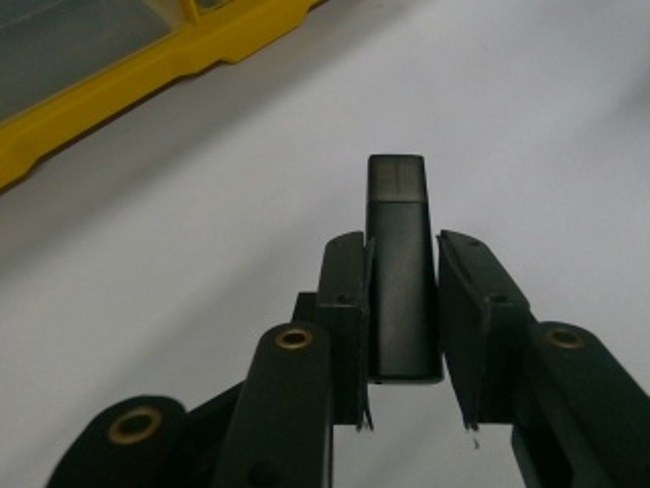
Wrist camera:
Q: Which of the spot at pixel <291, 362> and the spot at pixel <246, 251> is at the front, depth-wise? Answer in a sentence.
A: Between the spot at pixel <291, 362> and the spot at pixel <246, 251>, the lens is nearest to the spot at pixel <291, 362>.
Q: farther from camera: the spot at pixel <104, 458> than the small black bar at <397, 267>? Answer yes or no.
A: No.
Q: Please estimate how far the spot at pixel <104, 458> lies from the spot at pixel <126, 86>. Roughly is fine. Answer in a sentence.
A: A string stretched from the spot at pixel <104, 458> to the spot at pixel <126, 86> would measure 20 centimetres.
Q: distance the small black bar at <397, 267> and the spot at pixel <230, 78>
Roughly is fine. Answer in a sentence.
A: The vector from the small black bar at <397, 267> to the spot at pixel <230, 78> has a length of 19 centimetres.
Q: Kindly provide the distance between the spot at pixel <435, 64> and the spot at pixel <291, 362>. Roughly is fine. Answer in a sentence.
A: Going straight from the spot at pixel <435, 64> to the spot at pixel <291, 362> covers 23 centimetres.
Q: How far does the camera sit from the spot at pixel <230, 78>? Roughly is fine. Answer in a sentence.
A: Seen from the camera, the spot at pixel <230, 78> lies at a depth of 24 centimetres.
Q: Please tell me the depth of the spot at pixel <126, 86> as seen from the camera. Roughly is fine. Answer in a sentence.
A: Measured from the camera, the spot at pixel <126, 86> is 22 centimetres away.
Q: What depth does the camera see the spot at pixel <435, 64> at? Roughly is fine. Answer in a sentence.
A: The distance from the camera to the spot at pixel <435, 64> is 24 centimetres.
